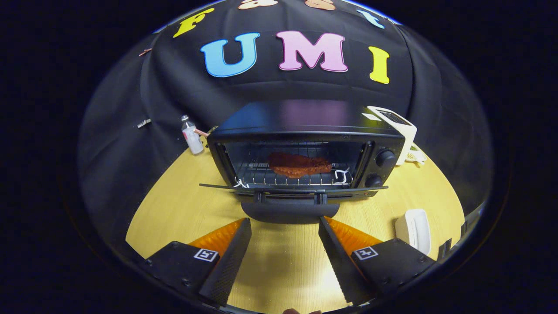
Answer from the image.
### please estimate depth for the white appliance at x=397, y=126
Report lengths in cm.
Roughly 29.9 centimeters

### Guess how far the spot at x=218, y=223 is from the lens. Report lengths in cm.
Roughly 24.6 centimeters

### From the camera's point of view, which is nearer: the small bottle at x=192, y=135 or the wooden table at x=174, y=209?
The wooden table

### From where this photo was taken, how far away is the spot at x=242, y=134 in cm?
Roughly 16.9 centimeters

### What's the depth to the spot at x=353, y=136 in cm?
Roughly 15.4 centimeters

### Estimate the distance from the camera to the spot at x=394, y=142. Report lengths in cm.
Roughly 15.0 centimeters

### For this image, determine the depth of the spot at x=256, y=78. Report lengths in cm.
Roughly 60.0 centimeters

